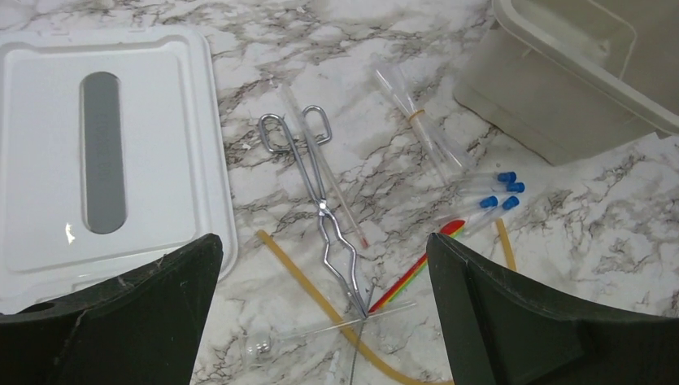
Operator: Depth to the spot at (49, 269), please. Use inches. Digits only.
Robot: 11.6
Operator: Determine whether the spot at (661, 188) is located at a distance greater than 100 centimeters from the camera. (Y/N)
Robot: N
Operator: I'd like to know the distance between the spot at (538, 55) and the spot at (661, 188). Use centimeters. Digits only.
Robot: 31.1
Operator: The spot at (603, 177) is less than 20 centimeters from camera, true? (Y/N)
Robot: N
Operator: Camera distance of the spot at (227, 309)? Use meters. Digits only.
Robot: 0.321
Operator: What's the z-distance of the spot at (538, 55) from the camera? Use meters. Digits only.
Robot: 0.313
